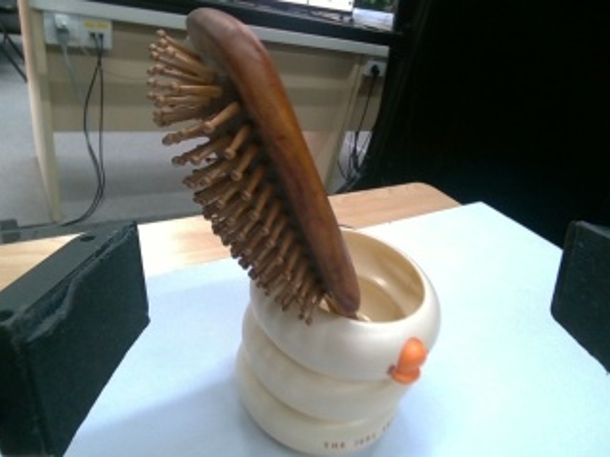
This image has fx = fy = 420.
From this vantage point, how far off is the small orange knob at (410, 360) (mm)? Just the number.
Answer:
187
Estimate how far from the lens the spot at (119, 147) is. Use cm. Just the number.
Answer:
173.0
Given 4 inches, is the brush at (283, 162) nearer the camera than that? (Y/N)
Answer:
N
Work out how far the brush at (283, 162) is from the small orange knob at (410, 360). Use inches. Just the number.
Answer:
4.6
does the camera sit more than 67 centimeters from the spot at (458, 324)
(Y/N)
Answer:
N
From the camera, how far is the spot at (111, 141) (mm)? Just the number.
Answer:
1717
